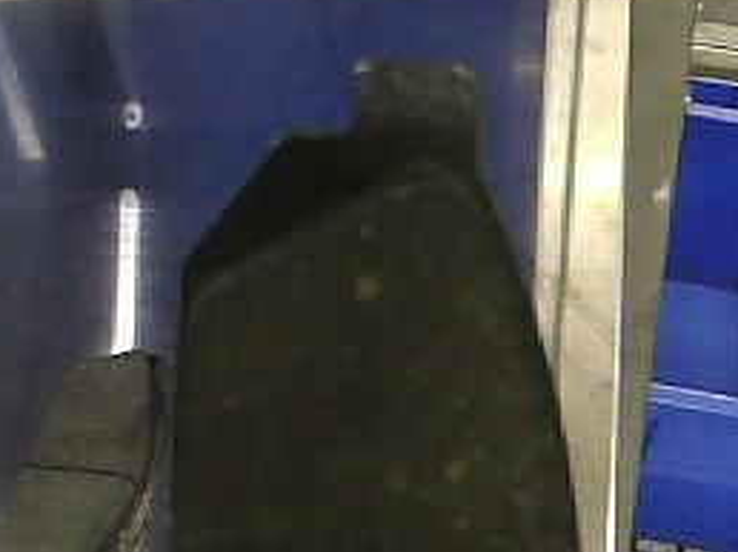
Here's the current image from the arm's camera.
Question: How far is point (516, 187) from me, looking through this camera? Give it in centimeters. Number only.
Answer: 50.0

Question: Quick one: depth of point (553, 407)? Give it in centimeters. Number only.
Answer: 11.4

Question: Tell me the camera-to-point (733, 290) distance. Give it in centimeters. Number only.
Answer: 137.4

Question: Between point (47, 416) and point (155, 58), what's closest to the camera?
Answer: point (47, 416)

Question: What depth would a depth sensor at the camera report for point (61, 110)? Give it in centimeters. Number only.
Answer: 55.0

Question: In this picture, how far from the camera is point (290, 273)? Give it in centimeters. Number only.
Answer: 11.3

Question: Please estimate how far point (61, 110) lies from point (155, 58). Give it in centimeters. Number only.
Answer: 4.7

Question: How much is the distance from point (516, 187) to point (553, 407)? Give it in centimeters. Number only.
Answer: 39.0

